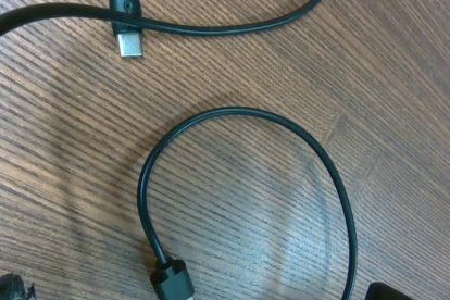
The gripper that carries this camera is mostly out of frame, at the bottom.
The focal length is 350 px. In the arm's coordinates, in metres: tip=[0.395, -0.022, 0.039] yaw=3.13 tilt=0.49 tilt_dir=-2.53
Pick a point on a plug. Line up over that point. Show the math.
Plug: at (171, 279)
Where the gripper would land: (148, 237)
Offset right in the picture ≈ 0.008 m
Offset up in the picture ≈ -0.018 m
Picture right, in the arm's axes = (cos(yaw), sin(yaw)) = (cos(3.13), sin(3.13)) = (-1.000, 0.012)
Picture up, in the arm's axes = (-sin(yaw), cos(yaw)) = (-0.012, -1.000)
Move = offset right · picture right + offset up · picture up = 0.008 · (-1.000, 0.012) + (-0.018) · (-0.012, -1.000) = (-0.008, 0.018) m
New position = tip + move = (0.395, -0.022) + (-0.008, 0.018) = (0.387, -0.004) m
Distance to move = √((-0.008)² + 0.018²) = 0.01970 m
Lined up already (within 0.02 m)? 0.01970 < 0.02, so yes
